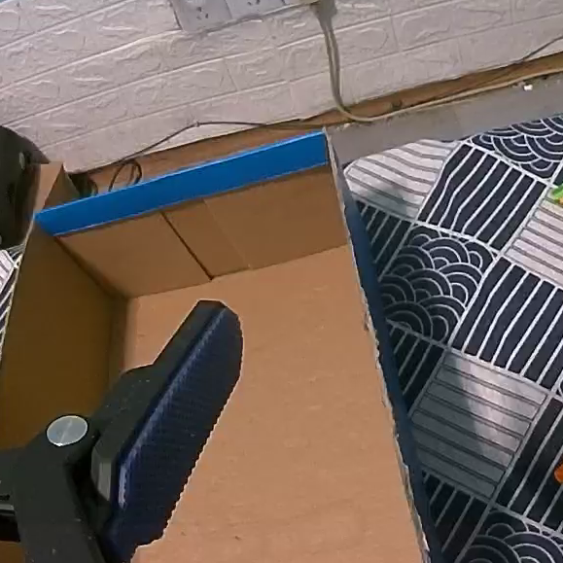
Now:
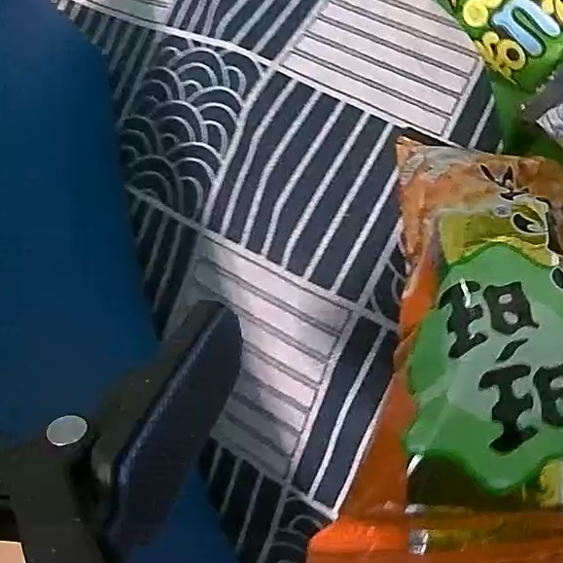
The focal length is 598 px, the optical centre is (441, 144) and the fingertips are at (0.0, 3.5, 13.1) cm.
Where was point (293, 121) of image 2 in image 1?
[512, 288]
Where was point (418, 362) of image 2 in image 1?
out of view
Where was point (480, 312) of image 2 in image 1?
out of view
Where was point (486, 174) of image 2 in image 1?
out of view
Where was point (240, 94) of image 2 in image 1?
[480, 269]
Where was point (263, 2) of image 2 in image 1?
[490, 214]
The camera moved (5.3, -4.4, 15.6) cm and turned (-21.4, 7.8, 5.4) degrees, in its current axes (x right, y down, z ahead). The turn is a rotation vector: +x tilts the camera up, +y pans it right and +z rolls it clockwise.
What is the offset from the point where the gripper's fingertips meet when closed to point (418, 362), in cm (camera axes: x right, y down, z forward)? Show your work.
Match in image 1: out of view, so can't triangulate
Depth by eye ≈ 13.4 cm
Right of the camera ≈ -0.5 cm
Down from the camera ≈ 5.1 cm
Offset = (right, down, depth) − fingertips = (-0.5, 5.1, 13.4) − (0.0, 3.5, 13.1) = (-0.5, 1.6, 0.3) cm
Between the fingers? maybe
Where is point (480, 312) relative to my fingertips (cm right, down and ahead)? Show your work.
Match in image 1: out of view, so can't triangulate
Depth by eye ≈ 13.3 cm
Right of the camera = (x − centre x) × depth / focal length = (480 − 441) × 13.3 / 598 = 0.9 cm
Down from the camera = (y − centre y) × depth / focal length = (312 − 144) × 13.3 / 598 = 3.7 cm
Offset = (right, down, depth) − fingertips = (0.9, 3.7, 13.3) − (0.0, 3.5, 13.1) = (0.9, 0.2, 0.2) cm
Between the fingers? yes
